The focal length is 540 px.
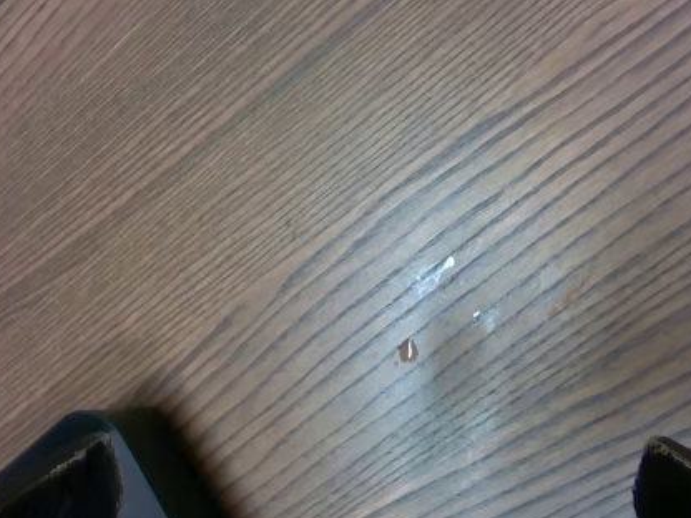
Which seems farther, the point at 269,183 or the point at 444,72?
the point at 269,183

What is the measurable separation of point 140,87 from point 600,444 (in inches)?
11.80

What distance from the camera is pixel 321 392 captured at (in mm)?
268

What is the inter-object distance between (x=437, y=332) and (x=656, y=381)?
0.095 meters

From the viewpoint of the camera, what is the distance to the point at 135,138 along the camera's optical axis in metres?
0.311

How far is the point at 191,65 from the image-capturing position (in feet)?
0.988

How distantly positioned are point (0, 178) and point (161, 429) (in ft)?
0.627

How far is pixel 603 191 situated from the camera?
229 mm

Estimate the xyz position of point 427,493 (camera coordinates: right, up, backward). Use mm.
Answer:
(39, -110, -248)

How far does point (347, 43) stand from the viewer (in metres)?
0.272

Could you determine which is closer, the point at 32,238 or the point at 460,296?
the point at 460,296

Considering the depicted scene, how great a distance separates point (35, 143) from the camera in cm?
33.5

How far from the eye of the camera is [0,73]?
0.347m

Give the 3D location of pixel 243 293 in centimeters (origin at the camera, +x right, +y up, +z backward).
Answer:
(-5.3, -1.8, -28.5)

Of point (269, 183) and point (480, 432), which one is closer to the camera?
point (480, 432)

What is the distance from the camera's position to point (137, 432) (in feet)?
0.866

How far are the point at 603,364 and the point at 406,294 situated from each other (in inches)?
3.64

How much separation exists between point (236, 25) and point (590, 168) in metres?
0.196

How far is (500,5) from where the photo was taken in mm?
247

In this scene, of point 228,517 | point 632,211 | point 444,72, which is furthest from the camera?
point 228,517

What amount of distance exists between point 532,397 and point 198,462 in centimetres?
17.6

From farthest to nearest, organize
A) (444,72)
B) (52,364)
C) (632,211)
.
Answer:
(52,364)
(444,72)
(632,211)

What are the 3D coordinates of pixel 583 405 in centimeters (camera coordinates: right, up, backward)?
(10.4, -6.4, -22.8)
